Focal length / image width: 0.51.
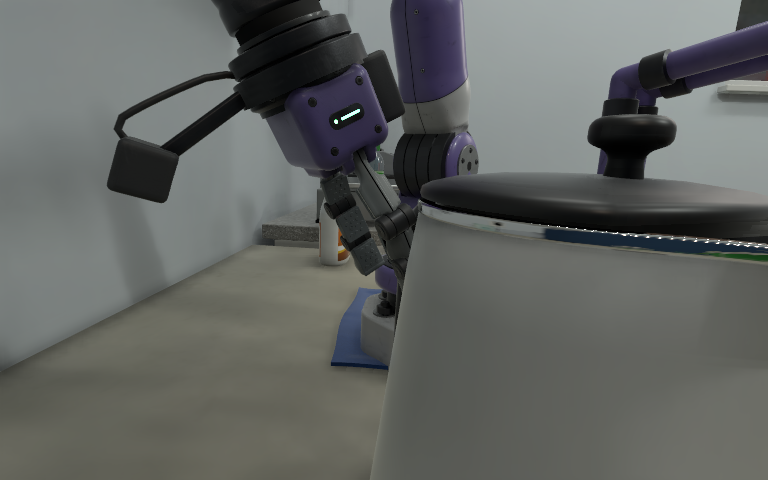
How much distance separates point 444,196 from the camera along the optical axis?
120mm

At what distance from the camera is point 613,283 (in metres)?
0.09

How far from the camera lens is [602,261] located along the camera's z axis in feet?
0.30

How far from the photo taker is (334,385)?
376 mm

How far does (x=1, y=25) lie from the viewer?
359 millimetres

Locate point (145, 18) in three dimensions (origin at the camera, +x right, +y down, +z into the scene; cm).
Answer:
(-32.5, -30.2, 54.4)

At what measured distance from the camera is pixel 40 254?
41.0 centimetres

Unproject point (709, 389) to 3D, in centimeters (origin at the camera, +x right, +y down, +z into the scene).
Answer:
(7.1, 3.3, 8.7)

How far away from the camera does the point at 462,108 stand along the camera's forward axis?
1.259 ft

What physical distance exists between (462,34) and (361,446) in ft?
1.18

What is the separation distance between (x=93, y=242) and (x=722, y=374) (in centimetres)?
57.5

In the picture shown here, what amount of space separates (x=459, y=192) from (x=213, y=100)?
2.454ft

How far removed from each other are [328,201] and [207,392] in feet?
0.73

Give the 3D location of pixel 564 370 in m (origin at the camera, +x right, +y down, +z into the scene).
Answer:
(0.043, 0.031, 0.094)

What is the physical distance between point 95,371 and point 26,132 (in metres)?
0.24

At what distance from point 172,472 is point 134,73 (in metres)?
0.50

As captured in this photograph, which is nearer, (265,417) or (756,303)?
(756,303)

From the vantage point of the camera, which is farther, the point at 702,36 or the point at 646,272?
the point at 702,36

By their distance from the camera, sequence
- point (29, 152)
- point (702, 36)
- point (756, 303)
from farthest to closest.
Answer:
point (702, 36) > point (29, 152) > point (756, 303)

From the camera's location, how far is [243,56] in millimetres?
178

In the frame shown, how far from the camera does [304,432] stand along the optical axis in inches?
12.20

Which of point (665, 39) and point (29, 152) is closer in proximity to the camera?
point (29, 152)

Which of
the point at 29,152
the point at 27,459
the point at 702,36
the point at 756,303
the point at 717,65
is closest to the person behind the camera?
the point at 756,303
